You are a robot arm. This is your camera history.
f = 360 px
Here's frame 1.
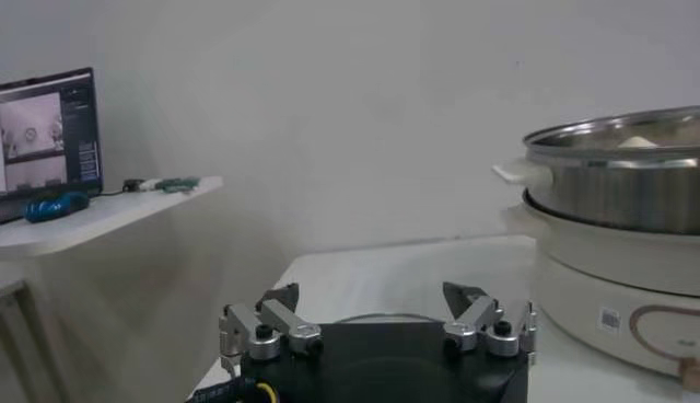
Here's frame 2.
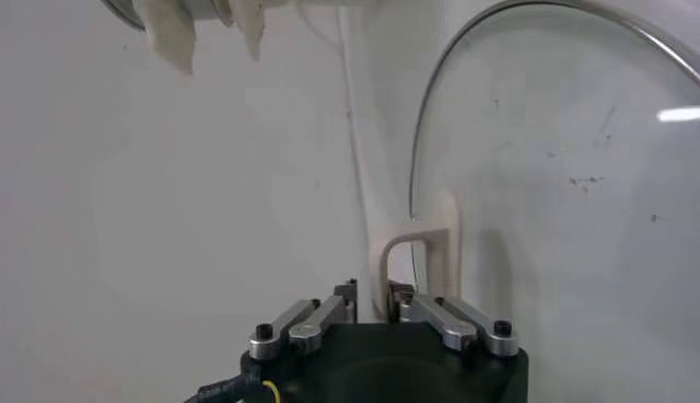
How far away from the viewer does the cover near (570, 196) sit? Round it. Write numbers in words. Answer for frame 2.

Six inches

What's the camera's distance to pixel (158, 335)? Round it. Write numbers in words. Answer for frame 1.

Thirty-seven inches

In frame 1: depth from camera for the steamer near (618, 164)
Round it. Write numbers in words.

Twelve inches

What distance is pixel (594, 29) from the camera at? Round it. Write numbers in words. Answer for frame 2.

Five inches

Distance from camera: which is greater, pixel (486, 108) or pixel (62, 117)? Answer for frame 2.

Pixel (62, 117)

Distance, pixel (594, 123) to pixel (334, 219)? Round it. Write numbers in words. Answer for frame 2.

Nineteen inches

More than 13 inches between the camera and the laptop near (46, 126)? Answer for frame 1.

Yes

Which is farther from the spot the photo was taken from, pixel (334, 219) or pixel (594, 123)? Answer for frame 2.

Pixel (334, 219)

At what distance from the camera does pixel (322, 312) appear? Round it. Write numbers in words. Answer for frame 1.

Twenty-two inches

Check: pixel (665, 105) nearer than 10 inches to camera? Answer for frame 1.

No

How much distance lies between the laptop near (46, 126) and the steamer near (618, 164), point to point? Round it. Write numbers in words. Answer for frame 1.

Thirty-seven inches

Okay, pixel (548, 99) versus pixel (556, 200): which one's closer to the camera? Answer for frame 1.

Pixel (556, 200)

